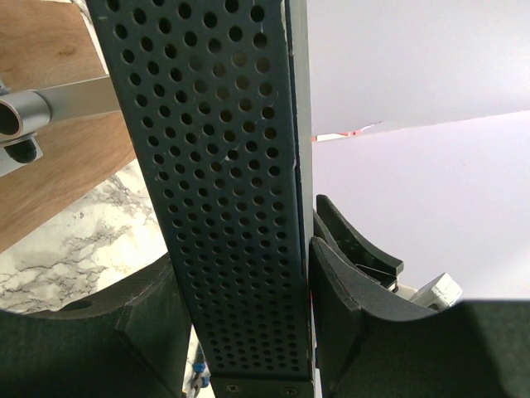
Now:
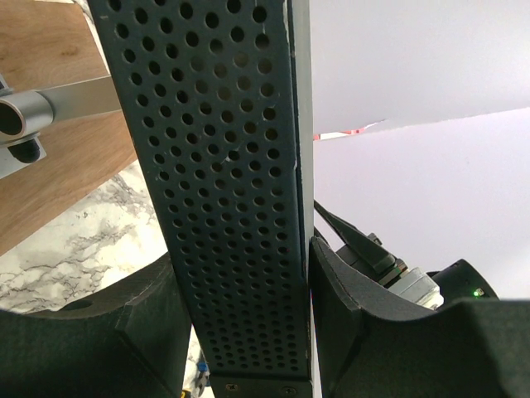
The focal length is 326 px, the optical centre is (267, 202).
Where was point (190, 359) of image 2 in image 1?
[187, 360]
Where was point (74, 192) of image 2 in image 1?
[70, 193]
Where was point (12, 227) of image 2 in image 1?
[7, 227]
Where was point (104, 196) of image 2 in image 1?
[101, 196]
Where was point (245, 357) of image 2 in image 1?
[246, 358]
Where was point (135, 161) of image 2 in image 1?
[132, 161]
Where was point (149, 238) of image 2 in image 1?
[146, 239]
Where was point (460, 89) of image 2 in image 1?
[455, 93]
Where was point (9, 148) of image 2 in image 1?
[5, 147]
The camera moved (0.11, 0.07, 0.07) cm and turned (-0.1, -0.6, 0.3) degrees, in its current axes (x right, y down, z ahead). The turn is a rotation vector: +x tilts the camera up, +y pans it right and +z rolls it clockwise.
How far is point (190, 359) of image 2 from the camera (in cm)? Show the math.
Match in image 1: (187, 360)
Lens distortion: small
Corrected for the turn = (187, 360) rotated by (0.1, 0.6, -0.3) degrees = (191, 359)
Parallax in x = 191 - 190 = 1 px, too small to triangulate
Depth: about 62.2 cm
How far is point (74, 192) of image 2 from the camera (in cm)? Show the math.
Match in image 1: (70, 193)
Lens distortion: small
Corrected for the turn = (70, 193) rotated by (0.1, 0.6, -0.3) degrees = (75, 194)
Parallax in y = 194 - 192 = 2 px, too small to triangulate
Depth: about 39.1 cm
